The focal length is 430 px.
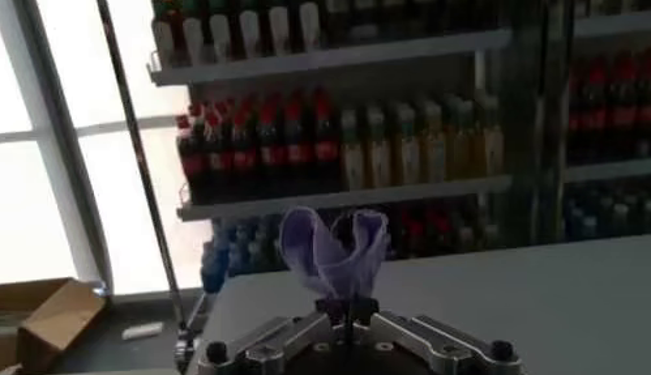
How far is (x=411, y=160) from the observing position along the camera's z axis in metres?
1.13

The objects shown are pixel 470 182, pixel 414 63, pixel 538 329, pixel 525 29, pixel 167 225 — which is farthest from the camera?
pixel 167 225

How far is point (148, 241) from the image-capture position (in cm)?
188.7

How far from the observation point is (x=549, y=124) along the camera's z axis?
988mm

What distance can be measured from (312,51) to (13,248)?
1.74 metres

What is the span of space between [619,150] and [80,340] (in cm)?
209.3

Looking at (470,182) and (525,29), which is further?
(470,182)

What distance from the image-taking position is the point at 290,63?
1.06m

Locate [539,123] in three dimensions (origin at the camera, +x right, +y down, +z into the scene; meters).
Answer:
(0.495, -0.147, 1.004)

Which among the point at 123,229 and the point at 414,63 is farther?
the point at 123,229

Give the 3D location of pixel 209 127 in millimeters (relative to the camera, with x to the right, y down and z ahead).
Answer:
(-306, -157, 1134)

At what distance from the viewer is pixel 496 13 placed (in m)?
1.07

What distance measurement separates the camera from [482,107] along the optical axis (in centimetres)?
111.3

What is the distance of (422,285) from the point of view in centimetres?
57.1

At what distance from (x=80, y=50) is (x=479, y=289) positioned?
5.606ft

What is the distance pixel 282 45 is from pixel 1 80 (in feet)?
4.31

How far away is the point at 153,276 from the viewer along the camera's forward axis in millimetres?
1949
